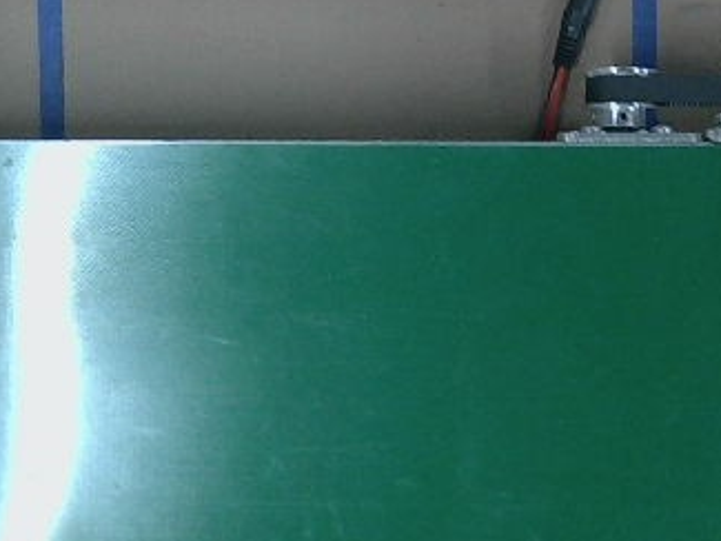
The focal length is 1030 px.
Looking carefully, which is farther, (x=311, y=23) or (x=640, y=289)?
(x=311, y=23)

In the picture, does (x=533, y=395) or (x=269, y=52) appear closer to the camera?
(x=533, y=395)

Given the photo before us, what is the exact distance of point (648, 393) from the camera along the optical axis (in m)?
0.353

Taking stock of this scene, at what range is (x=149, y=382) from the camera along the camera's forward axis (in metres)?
0.376

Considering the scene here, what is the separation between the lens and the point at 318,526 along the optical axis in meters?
0.372

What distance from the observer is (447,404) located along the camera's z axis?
363 millimetres

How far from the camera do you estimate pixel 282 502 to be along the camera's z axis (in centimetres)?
37.4

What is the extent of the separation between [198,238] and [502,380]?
0.118 metres

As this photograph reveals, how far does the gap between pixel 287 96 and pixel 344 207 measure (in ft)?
0.273

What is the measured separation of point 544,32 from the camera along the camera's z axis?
408 mm

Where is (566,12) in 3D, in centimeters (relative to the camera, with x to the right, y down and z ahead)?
(8.2, -10.3, 40.0)

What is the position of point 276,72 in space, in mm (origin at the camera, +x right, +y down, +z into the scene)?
(-34, -81, 422)

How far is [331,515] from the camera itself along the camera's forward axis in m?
0.372

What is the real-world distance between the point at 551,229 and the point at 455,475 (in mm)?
94

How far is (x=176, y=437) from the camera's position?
37.7 centimetres

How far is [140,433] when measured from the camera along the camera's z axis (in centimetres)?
37.8

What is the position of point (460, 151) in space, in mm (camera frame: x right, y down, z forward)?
(35, -41, 353)

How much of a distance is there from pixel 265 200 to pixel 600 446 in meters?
0.146

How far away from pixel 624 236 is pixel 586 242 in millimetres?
13

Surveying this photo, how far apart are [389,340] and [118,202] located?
0.350ft
